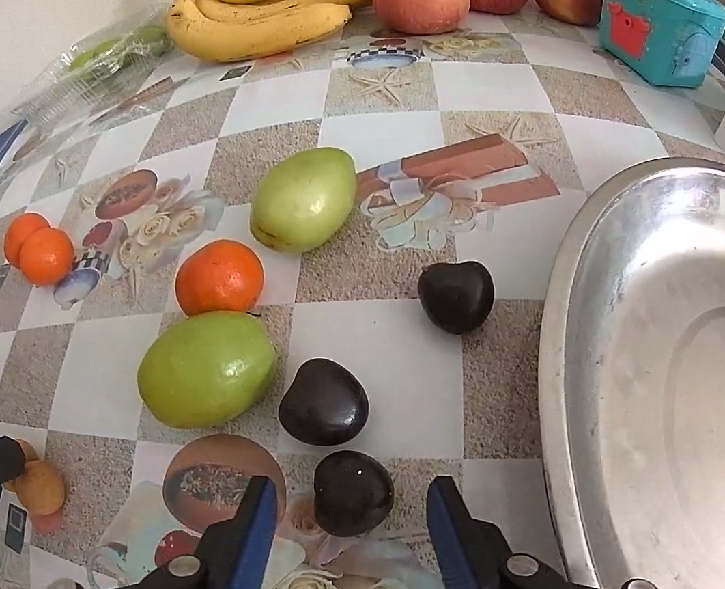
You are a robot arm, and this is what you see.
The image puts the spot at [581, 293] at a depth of 12.4 cm.
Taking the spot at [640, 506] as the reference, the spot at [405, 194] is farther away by 8.2 cm.
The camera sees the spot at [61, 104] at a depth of 36.2 cm.
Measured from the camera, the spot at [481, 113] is 21.1 cm away.
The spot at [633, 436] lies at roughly 11.9 cm from the camera.
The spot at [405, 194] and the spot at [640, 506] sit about 15.9 cm from each other.
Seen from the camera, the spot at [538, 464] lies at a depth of 12.1 cm.
